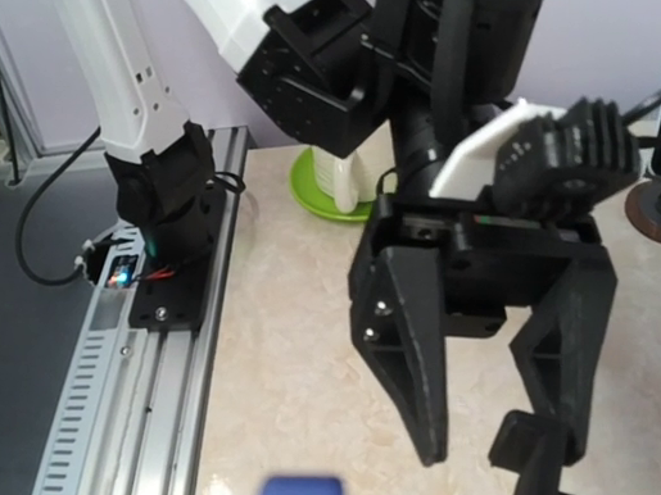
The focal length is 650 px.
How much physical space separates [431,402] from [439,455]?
0.02m

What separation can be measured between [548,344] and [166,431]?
338mm

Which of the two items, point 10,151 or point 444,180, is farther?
point 10,151

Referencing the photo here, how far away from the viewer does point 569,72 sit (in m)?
0.74

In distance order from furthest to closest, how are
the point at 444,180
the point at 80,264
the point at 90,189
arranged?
1. the point at 90,189
2. the point at 80,264
3. the point at 444,180

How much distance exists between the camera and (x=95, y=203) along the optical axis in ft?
2.39

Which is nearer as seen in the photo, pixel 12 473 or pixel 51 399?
pixel 12 473

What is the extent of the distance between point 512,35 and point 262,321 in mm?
374

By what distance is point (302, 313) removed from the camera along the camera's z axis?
22.86 inches

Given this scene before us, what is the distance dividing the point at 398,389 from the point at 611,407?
0.30 m

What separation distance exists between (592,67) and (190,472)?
2.044ft

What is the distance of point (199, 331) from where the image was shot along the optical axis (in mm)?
580

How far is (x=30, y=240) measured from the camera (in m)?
0.69

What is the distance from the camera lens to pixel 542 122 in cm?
19.8

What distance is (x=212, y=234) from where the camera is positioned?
65.6 cm

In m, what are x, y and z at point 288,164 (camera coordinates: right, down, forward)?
(-0.048, -0.094, 0.739)

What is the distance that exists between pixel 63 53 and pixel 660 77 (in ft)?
2.36

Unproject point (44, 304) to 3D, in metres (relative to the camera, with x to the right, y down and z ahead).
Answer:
(-0.287, 0.057, 0.620)

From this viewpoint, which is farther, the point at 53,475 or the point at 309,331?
the point at 309,331

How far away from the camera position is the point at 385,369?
0.875 feet

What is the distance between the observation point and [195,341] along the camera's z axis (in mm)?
579

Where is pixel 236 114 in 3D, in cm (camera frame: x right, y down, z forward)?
(-11.5, -16.4, 79.7)

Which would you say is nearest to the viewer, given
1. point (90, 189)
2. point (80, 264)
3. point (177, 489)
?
point (177, 489)
